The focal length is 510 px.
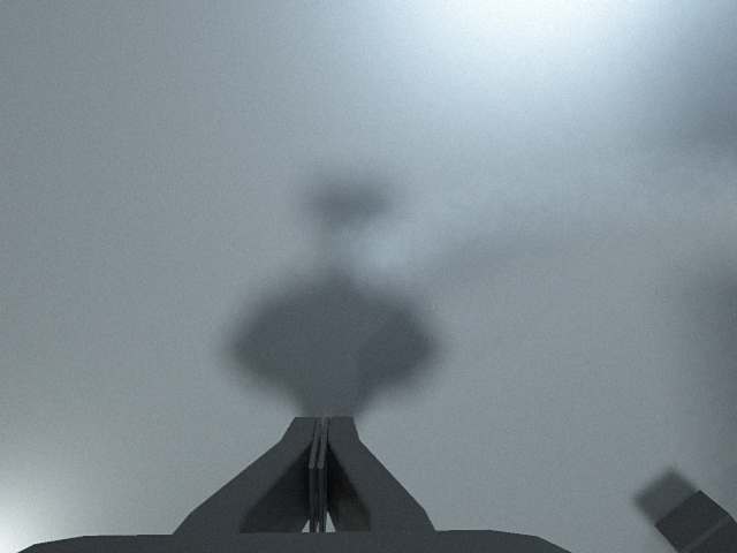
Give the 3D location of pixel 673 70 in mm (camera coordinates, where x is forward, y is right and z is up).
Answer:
(168, 100, 67)

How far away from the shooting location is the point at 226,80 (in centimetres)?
16.4

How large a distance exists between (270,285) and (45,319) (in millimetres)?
76

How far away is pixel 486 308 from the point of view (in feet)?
0.581

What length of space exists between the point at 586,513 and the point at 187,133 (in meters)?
0.194

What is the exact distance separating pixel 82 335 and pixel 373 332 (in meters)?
0.099

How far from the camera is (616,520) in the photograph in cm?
19.0

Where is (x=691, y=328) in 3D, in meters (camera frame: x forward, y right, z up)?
(0.181, 0.114, -0.018)

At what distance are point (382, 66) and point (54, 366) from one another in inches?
5.87

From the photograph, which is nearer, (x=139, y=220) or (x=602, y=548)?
(x=139, y=220)

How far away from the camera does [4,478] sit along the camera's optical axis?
180 mm

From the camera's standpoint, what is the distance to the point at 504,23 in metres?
0.165

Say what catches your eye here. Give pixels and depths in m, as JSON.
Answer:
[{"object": "block", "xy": [699, 527], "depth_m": 0.177}]

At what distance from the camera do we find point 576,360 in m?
0.181

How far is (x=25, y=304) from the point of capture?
0.564ft

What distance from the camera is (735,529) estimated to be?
6.81 inches

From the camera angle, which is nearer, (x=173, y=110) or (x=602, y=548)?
(x=173, y=110)
